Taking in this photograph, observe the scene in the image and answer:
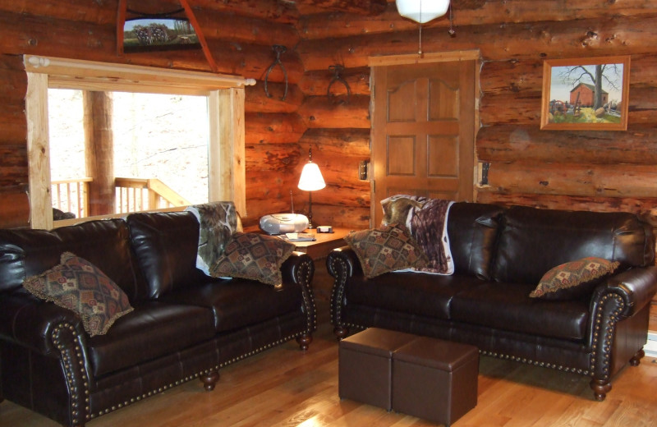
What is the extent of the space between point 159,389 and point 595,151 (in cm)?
333

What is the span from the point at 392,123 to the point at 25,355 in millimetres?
3501

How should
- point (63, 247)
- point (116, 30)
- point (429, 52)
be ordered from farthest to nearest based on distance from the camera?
point (429, 52) > point (116, 30) > point (63, 247)

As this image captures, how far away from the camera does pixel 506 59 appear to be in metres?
5.21

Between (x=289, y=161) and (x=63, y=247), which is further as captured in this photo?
(x=289, y=161)

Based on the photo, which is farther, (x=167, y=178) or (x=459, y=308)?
(x=167, y=178)

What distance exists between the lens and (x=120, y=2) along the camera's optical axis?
450 cm

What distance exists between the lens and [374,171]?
602cm

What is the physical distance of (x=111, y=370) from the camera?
133 inches

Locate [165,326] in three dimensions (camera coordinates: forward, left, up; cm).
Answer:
(367, 87, -60)

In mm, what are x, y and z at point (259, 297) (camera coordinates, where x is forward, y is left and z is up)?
(4250, 423, -519)

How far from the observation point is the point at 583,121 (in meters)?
4.88

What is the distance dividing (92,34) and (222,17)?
1.27 m

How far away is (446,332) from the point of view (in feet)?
14.2

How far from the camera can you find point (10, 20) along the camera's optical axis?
402 cm

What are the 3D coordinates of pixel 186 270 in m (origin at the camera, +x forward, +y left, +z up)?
(4.40, 0.91, -0.36)

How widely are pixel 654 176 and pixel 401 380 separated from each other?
2410 mm

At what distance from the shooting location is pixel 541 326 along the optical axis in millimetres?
3922

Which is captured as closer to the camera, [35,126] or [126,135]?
[35,126]

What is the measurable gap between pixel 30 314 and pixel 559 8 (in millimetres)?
3965

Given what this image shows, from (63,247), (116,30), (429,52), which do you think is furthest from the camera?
(429,52)

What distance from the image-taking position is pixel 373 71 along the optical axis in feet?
19.4

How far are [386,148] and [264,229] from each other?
4.20ft
